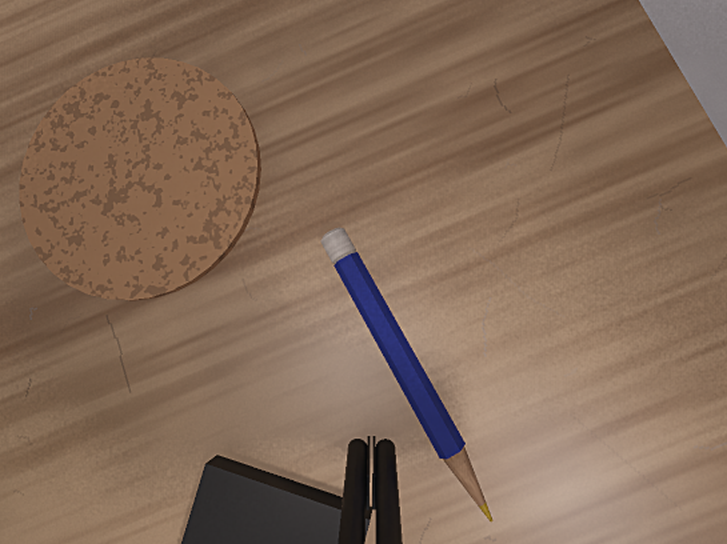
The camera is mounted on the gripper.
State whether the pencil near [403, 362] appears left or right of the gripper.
Right.
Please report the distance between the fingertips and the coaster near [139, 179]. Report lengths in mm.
130 millimeters.
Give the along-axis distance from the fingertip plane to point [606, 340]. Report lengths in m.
0.008 meters.
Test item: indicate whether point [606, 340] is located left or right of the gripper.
Right.
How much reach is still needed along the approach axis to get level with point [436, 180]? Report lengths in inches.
1.1 inches.
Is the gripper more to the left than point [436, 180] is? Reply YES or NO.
YES.
